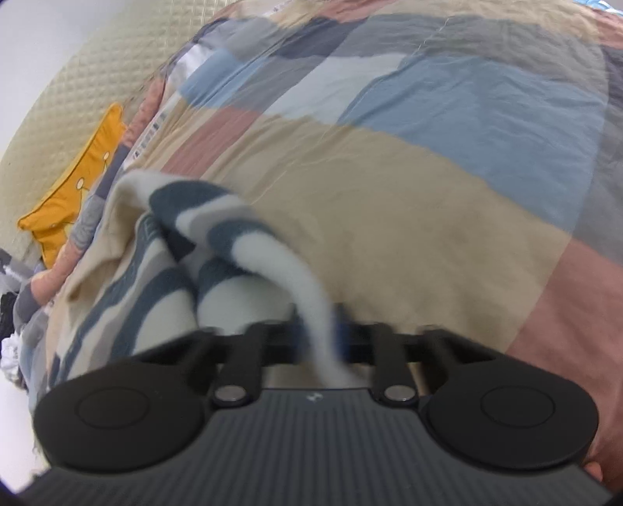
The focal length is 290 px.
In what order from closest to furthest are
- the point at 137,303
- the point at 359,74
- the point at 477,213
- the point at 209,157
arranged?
the point at 477,213 → the point at 137,303 → the point at 359,74 → the point at 209,157

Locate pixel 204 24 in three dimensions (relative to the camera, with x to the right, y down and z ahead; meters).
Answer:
(-0.462, -0.907, 0.879)

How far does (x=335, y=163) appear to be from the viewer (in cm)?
25.1

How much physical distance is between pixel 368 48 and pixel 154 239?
16.14 inches

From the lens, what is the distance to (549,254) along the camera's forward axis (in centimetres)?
12.8

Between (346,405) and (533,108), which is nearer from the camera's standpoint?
(346,405)

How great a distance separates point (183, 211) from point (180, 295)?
68 millimetres

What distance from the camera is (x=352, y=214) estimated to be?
21.2cm

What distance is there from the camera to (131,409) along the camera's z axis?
44 mm

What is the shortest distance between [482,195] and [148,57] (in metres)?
1.24

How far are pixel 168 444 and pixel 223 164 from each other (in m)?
0.38

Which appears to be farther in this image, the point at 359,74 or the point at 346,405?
the point at 359,74

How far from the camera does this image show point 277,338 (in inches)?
3.61

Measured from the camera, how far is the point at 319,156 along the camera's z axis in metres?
0.27

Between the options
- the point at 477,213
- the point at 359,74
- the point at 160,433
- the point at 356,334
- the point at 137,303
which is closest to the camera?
the point at 160,433

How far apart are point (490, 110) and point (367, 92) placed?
148 millimetres

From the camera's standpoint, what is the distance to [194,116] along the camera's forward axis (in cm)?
58.7

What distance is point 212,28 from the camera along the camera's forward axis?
0.73m

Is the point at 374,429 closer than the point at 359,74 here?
Yes

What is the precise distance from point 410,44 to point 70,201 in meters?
1.13

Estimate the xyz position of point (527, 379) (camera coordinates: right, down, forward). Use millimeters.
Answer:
(52, 34, 51)

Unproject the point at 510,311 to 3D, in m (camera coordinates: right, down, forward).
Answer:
(0.105, 0.037, 0.126)

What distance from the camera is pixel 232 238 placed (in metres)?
0.16
